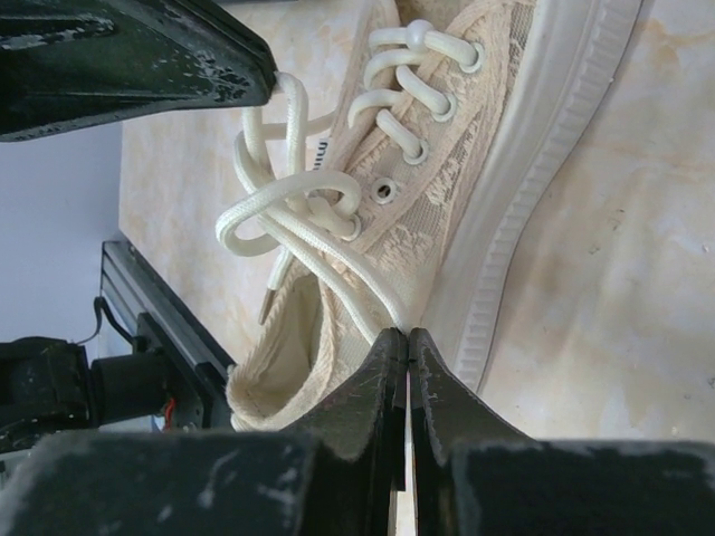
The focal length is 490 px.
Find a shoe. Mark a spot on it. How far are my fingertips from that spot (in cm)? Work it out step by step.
Where the fingertips would meet: at (407, 338), depth ~ 14.9 cm
Shoe: at (477, 83), depth ~ 14.2 cm
Ahead = object depth - fingertip depth = 14.2 - 14.9 = -0.7 cm
Right of the fingertips ~ 2.1 cm
Down from the fingertips ~ -7.6 cm
Straight-line distance = sqrt(ahead**2 + right**2 + down**2) = sqrt((-0.7)**2 + 2.1**2 + (-7.6)**2) = 7.9 cm
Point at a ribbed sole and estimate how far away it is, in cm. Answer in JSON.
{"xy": [470, 341], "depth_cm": 19.1}
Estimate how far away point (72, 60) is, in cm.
11.9
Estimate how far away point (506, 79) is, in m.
0.138
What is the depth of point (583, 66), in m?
0.147
